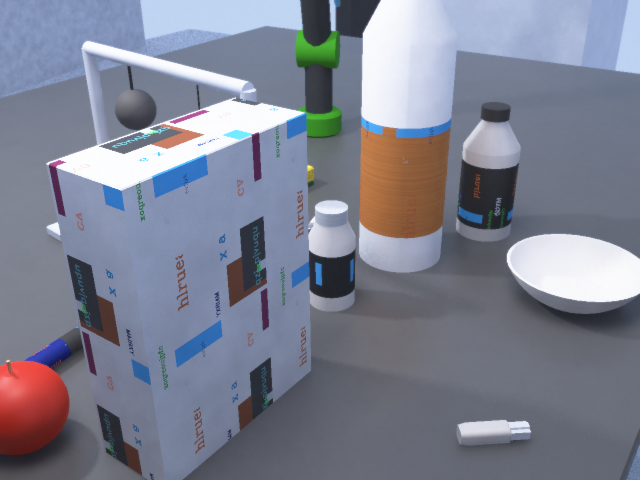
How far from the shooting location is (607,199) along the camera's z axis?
0.89m

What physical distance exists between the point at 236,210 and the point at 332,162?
56.6 cm

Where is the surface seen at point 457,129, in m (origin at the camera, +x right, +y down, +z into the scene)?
(0.220, -0.177, 1.128)

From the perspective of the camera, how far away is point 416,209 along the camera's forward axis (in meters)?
0.70

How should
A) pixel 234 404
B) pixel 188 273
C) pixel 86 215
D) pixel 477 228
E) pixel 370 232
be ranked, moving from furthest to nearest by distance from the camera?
1. pixel 477 228
2. pixel 370 232
3. pixel 234 404
4. pixel 188 273
5. pixel 86 215

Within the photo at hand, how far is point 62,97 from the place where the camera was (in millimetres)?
1308

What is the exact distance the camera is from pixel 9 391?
0.48 meters

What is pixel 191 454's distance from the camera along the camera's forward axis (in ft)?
1.58

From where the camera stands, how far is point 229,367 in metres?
0.49

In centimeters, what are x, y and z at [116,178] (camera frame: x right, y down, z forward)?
(-11.0, -3.3, 38.2)

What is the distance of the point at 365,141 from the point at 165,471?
0.37 m

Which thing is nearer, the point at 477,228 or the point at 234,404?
the point at 234,404

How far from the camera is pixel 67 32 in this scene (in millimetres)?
5169

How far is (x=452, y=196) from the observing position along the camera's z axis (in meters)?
0.90

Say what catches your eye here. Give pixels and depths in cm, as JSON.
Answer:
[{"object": "bottle", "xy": [332, 258], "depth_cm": 63.8}]

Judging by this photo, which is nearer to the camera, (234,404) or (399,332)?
(234,404)

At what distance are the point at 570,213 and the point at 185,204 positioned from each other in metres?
0.58

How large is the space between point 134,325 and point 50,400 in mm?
123
